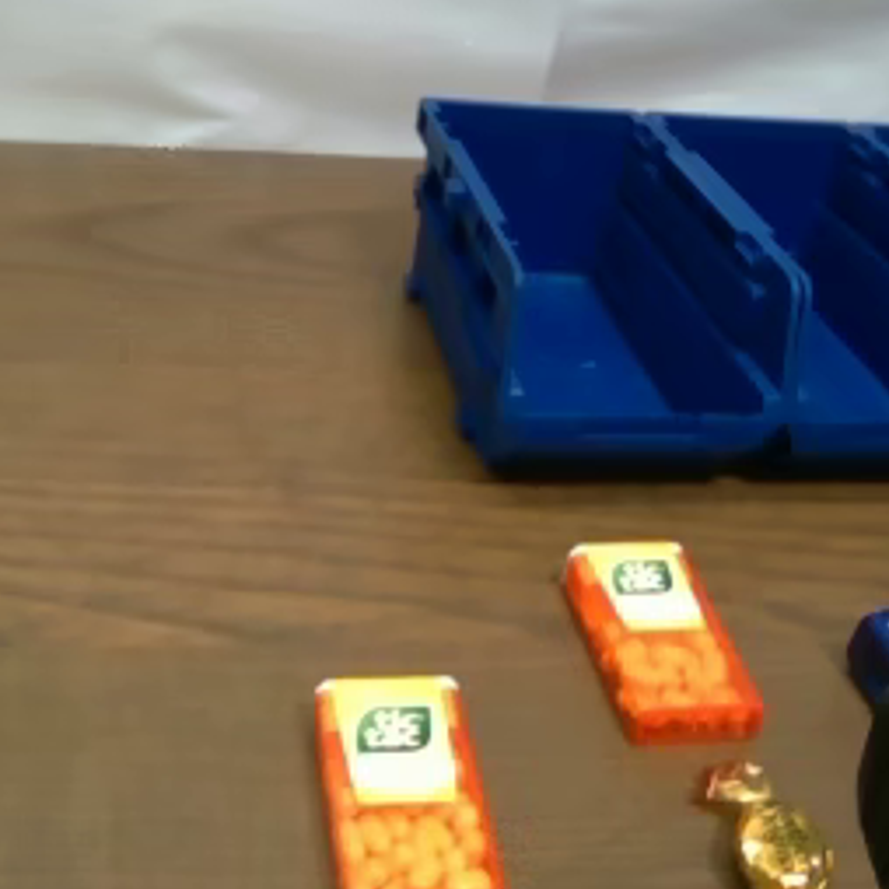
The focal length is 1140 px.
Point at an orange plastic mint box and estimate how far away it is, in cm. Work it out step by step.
Location: (411, 831)
Endpoints: (332, 818), (484, 797)
Size in the image = sqrt((484 - 332)^2 + (818 - 797)^2) = 153 px
True size: about 3.8 cm
Depth = focal length * true size / size in the image = 1140 * 3.8 / 153 = 28.3 cm
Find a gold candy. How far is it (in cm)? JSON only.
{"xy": [785, 855], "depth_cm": 26.5}
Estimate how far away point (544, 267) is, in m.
0.511
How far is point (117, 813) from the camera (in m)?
0.274
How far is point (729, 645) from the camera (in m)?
0.319
